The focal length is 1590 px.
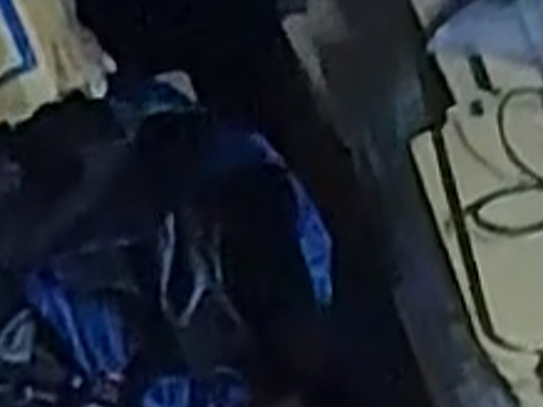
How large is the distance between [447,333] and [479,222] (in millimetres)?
39

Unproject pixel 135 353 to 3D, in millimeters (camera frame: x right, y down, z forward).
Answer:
(-50, 55, 584)

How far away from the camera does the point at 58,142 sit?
519mm

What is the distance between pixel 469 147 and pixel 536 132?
2.8cm

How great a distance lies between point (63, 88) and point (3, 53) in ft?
0.11

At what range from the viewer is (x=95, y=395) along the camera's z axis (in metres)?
0.59

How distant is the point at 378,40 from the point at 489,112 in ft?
0.44

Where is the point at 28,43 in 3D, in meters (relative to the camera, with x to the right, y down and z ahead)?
(-0.072, -0.048, 0.477)

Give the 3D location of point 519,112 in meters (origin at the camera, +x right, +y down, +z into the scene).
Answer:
(0.088, -0.032, 0.561)

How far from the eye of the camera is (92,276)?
0.56 meters

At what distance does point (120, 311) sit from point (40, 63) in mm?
119

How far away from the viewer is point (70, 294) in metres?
0.56

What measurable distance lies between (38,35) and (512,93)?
183 millimetres

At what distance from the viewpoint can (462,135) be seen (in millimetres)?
550

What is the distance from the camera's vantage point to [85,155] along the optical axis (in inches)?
20.51

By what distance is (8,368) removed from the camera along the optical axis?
1.891ft

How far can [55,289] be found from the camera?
1.832ft

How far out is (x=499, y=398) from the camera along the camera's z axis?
473mm
